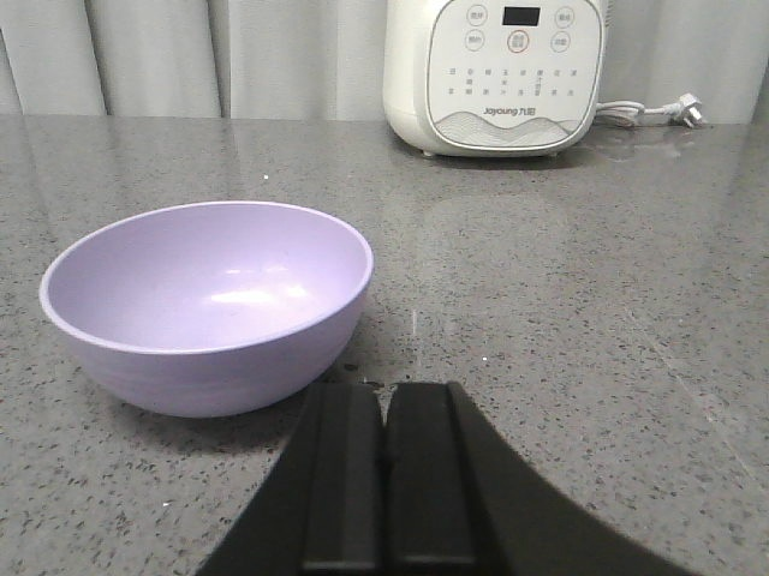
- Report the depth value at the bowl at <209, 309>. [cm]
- Somewhere near 30 centimeters.
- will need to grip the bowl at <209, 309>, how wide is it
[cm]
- Somewhere near 11 centimeters.
